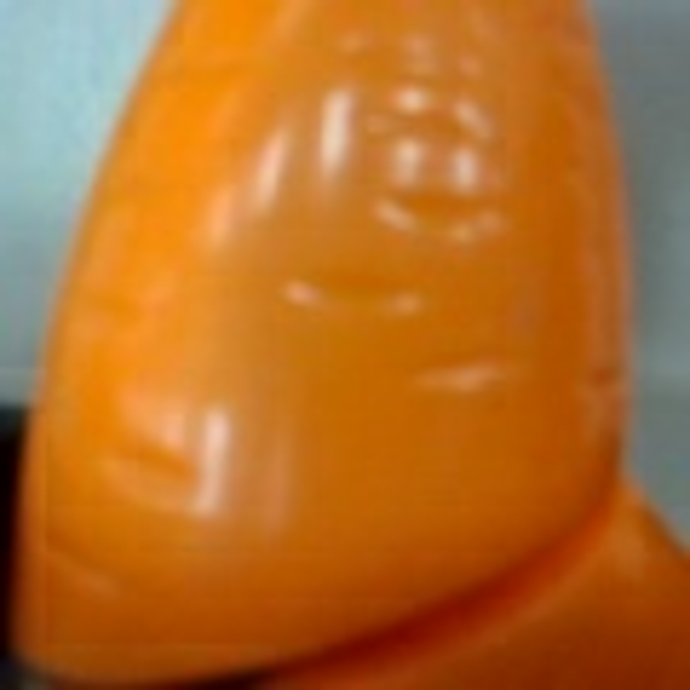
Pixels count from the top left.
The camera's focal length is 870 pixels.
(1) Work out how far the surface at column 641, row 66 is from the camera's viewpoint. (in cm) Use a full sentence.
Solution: In this image, the depth of the surface at column 641, row 66 is roughly 7.4 centimeters.
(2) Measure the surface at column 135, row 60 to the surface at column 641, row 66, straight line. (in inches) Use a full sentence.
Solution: distance from the surface at column 135, row 60 to the surface at column 641, row 66 is roughly 1.6 inches
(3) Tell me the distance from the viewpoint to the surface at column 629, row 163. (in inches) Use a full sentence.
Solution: The surface at column 629, row 163 appears at a camera distance of 3.0 inches.
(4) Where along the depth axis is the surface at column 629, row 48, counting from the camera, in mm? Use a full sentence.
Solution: In camera coordinates, the surface at column 629, row 48 has a depth of 73 millimeters.
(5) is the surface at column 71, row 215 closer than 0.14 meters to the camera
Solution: yep
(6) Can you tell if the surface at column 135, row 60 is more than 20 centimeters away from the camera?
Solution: nope
